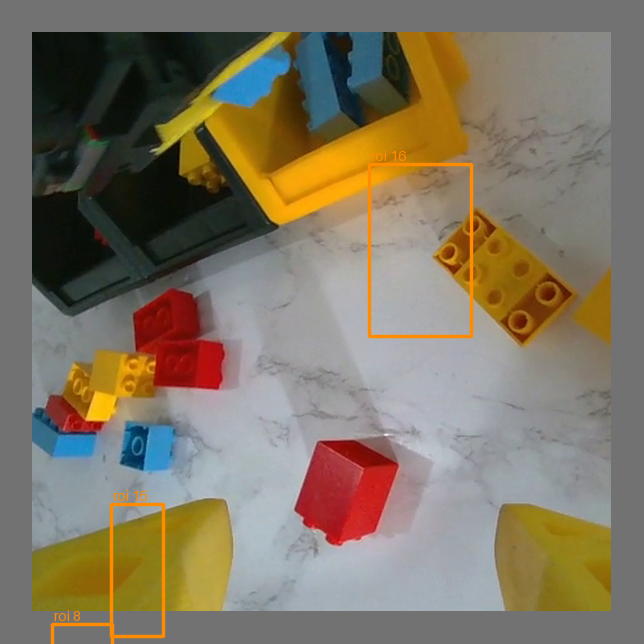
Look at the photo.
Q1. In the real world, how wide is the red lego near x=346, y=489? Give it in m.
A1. 0.043 meters

